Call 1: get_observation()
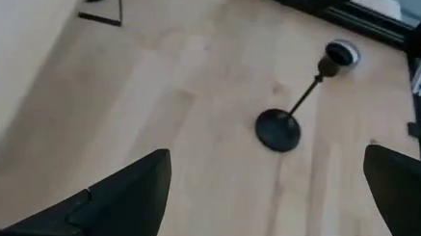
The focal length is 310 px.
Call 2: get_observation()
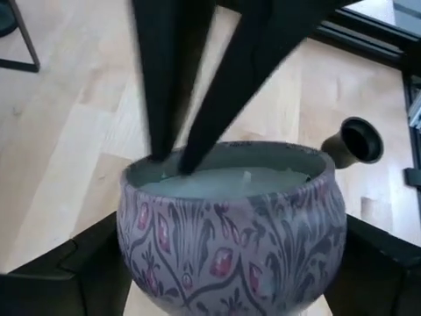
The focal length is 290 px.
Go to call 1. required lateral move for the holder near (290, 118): right
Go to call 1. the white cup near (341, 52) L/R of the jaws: right
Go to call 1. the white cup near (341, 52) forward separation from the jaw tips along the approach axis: 22.8 centimetres
